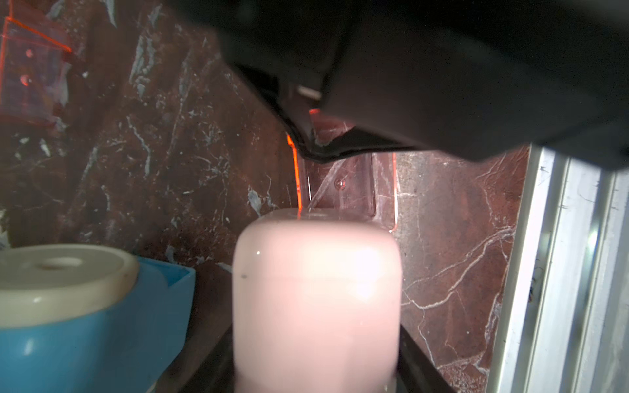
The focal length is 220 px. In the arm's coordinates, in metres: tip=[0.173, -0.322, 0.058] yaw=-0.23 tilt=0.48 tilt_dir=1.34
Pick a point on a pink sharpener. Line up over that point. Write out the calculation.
Pink sharpener: pixel (316, 289)
Spot straight below the gripper: (314, 319)
Gap right in the picture ≈ 0.001 m
Gap up in the picture ≈ 0.026 m
Picture right, in the arm's axes = (cos(yaw), sin(yaw)) = (cos(-0.23), sin(-0.23)) = (0.974, -0.228)
Picture up, in the arm's axes = (-sin(yaw), cos(yaw)) = (0.228, 0.974)
Move = gap right × picture right + gap up × picture up = 0.001 × (0.974, -0.228) + 0.026 × (0.228, 0.974) = (0.007, 0.025) m
Goal = tip + move = (0.173, -0.322) + (0.007, 0.025) = (0.180, -0.297) m
Length of the move = √(0.007² + 0.025²) = 0.026 m
Lined up before moving (within 0.02 m)? 0.026 ≥ 0.02, so no
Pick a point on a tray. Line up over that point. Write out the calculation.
Tray: pixel (348, 184)
Spot straight below the gripper: (314, 319)
Gap right in the picture ≈ 0.021 m
Gap up in the picture ≈ 0.057 m
Picture right, in the arm's axes = (cos(yaw), sin(yaw)) = (cos(-0.23), sin(-0.23)) = (0.974, -0.228)
Picture up, in the arm's axes = (-sin(yaw), cos(yaw)) = (0.228, 0.974)
Move = gap right × picture right + gap up × picture up = 0.021 × (0.974, -0.228) + 0.057 × (0.228, 0.974) = (0.033, 0.051) m
Goal = tip + move = (0.173, -0.322) + (0.033, 0.051) = (0.206, -0.271) m
Length of the move = √(0.033² + 0.051²) = 0.061 m
Lined up before moving (within 0.02 m)? 0.061 ≥ 0.02, so no
